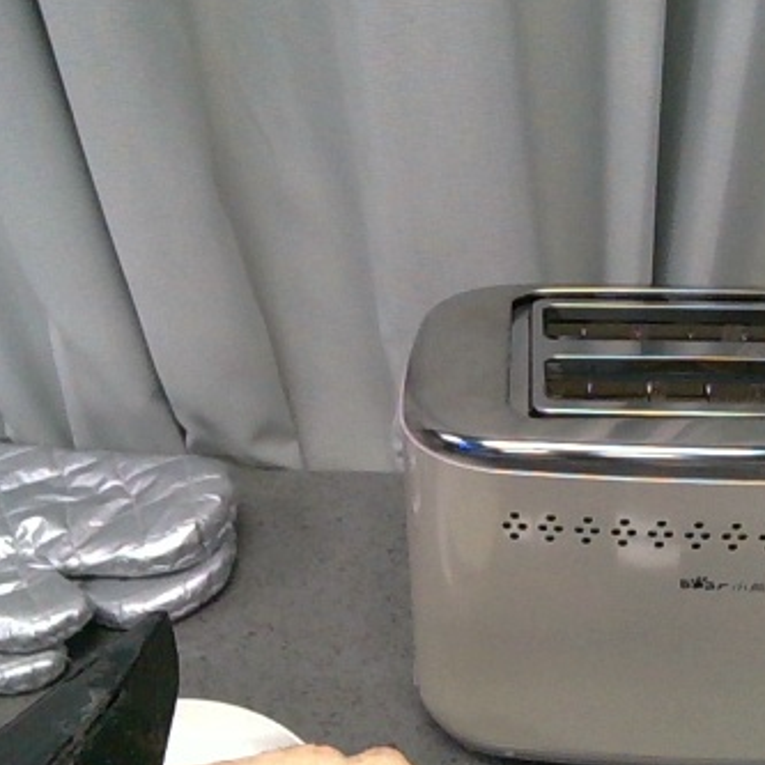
**Question:** To measure how far the beige toaster is from the gripper, holding the tape's zero end at the beige toaster, which way would the tape run as seen from the camera, left or right?
**Answer:** left

**Question:** The beige toaster should sit in the middle of the final image. Adding canvas is not allowed, only trimming: which side, right or left?
**Answer:** left

